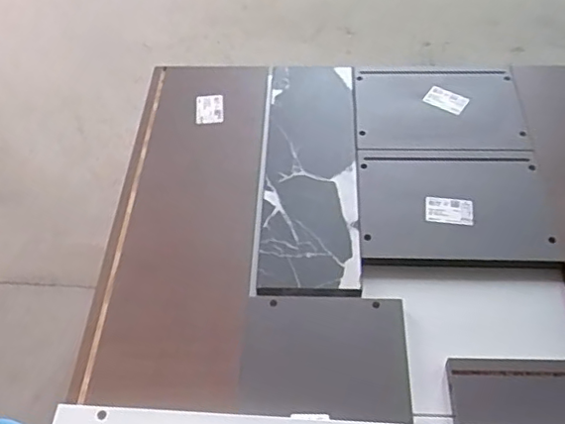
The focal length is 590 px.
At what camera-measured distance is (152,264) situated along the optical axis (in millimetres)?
756

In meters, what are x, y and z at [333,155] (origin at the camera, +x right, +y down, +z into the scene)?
(0.074, -0.082, 0.850)

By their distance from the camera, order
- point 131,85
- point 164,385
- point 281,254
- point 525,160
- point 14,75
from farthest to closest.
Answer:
1. point 14,75
2. point 131,85
3. point 525,160
4. point 281,254
5. point 164,385

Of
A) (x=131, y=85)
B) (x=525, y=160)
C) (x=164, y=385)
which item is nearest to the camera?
(x=164, y=385)

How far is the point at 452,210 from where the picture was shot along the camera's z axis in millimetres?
792

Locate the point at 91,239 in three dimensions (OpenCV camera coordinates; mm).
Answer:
(-398, 57, 1226)

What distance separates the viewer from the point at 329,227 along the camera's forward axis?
77.7cm

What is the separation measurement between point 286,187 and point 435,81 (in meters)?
0.329

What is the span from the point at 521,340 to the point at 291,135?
0.423 m

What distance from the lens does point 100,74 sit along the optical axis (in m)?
1.656

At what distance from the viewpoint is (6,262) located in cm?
121.8

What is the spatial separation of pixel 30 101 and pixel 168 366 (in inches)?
46.25

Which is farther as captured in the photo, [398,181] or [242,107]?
[242,107]

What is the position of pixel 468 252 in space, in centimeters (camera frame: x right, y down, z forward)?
(23.9, 5.2, 75.7)

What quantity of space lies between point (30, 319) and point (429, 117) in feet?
2.773

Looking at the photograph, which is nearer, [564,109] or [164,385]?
[164,385]

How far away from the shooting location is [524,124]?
0.896 meters

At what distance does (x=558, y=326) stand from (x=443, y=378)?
0.516 feet

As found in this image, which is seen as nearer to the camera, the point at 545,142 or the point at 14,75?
the point at 545,142

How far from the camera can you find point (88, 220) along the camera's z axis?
127.0cm

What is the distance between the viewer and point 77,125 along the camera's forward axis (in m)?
1.483

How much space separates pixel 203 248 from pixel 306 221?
5.56 inches

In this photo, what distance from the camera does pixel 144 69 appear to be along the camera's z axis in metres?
1.581
